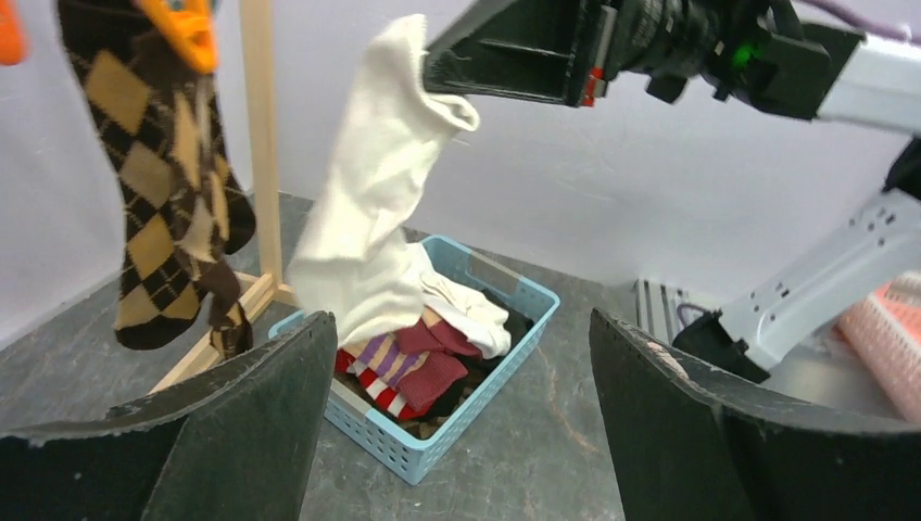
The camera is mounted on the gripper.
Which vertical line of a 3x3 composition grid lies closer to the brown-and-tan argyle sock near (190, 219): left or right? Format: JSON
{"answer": "left"}

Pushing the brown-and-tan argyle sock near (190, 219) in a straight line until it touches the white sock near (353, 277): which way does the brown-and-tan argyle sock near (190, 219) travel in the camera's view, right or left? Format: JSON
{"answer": "right"}

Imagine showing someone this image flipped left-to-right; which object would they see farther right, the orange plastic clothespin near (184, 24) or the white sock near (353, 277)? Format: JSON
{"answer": "the orange plastic clothespin"}

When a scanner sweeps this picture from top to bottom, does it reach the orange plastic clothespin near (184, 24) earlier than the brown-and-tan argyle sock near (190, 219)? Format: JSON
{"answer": "yes"}

